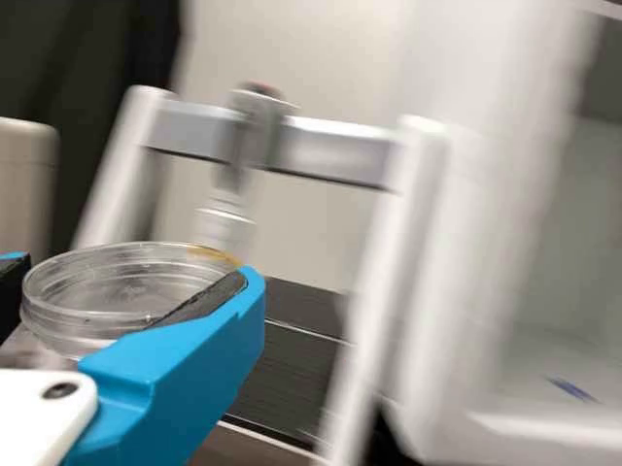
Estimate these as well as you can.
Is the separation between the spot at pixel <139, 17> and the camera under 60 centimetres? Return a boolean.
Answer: false
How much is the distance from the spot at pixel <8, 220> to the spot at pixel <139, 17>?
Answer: 884 millimetres
